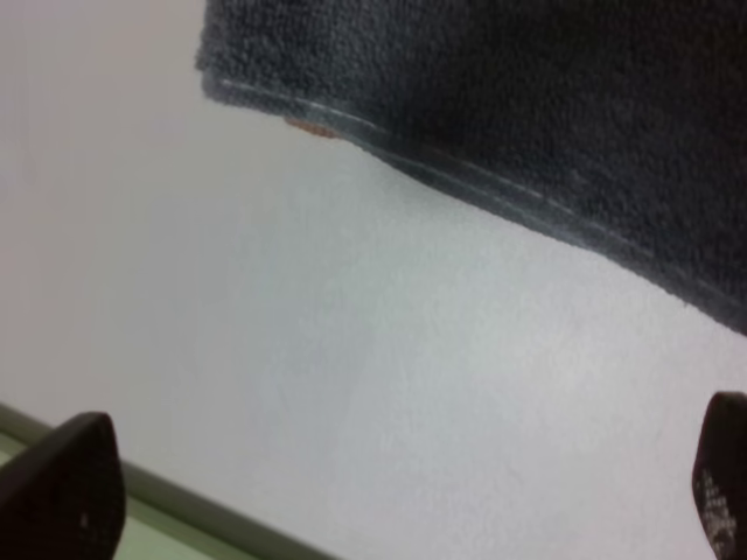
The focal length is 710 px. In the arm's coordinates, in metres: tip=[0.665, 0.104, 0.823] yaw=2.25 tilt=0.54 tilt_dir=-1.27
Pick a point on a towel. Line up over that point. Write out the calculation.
Towel: pixel (581, 119)
Where the gripper would land: (505, 364)
Gap right in the picture ≈ 0.022 m
Gap up in the picture ≈ 0.056 m
Picture right, in the arm's axes = (cos(yaw), sin(yaw)) = (cos(2.25), sin(2.25)) = (-0.628, 0.778)
Picture up, in the arm's axes = (-sin(yaw), cos(yaw)) = (-0.778, -0.628)
Move = gap right · picture right + gap up · picture up = 0.022 · (-0.628, 0.778) + 0.056 · (-0.778, -0.628) = (-0.057, -0.018) m
Goal = tip + move = (0.665, 0.104) + (-0.057, -0.018) = (0.608, 0.086) m
Distance to move = √((-0.057)² + (-0.018)²) = 0.060 m
Already lined up (within 0.02 m)? 0.060 ≥ 0.02, so no
